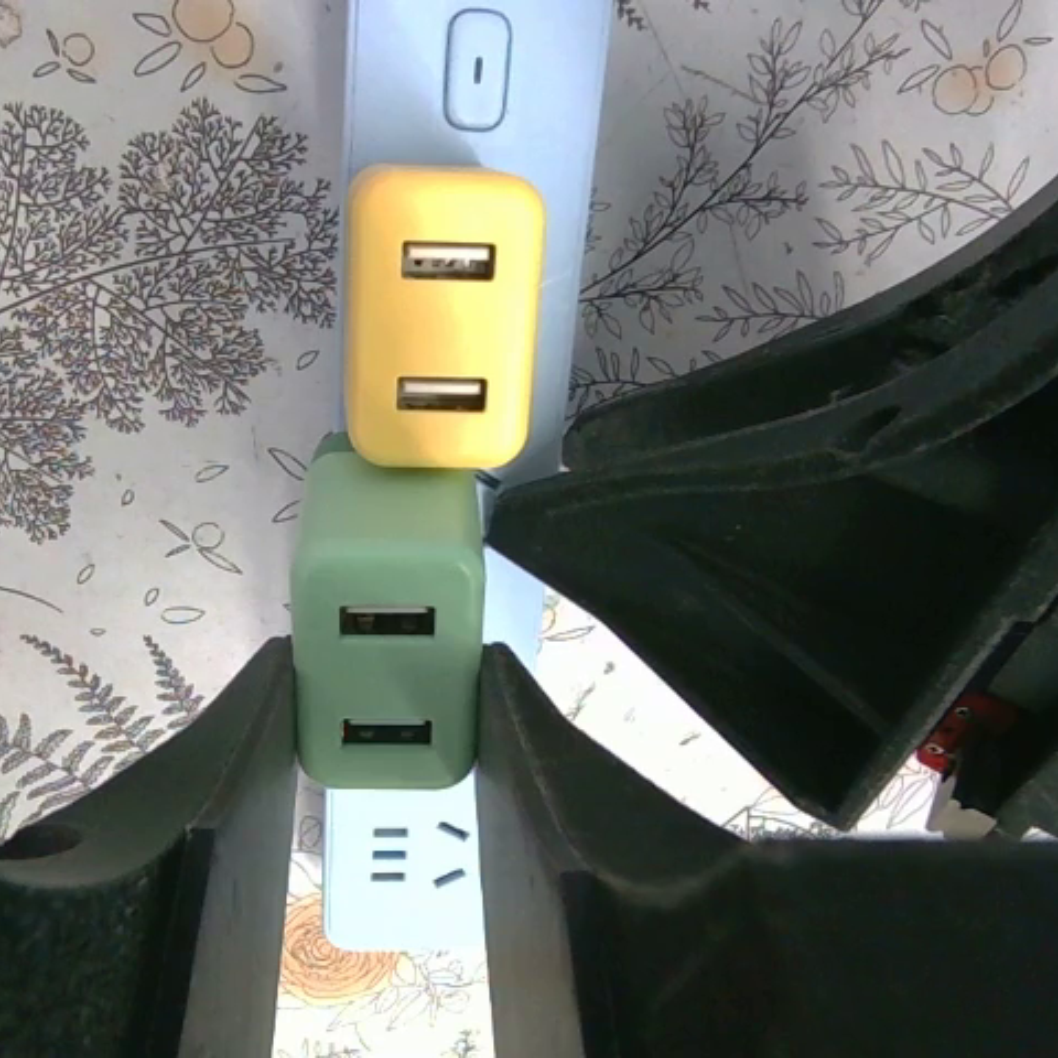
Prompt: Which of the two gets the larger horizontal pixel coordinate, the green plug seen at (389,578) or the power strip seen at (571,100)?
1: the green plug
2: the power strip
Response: 2

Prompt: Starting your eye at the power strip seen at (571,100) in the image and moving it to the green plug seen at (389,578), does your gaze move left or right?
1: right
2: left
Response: 2

